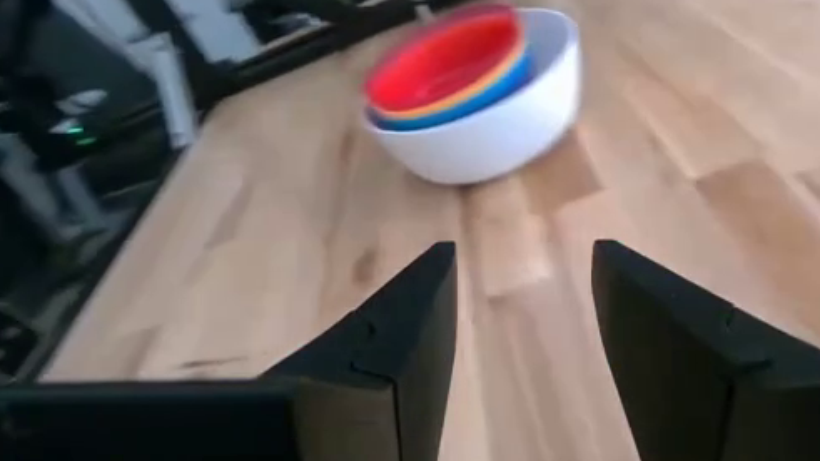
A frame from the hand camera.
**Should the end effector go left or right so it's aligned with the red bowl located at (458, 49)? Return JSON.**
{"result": "left"}

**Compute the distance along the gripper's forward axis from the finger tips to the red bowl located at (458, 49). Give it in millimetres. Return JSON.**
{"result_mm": 336}

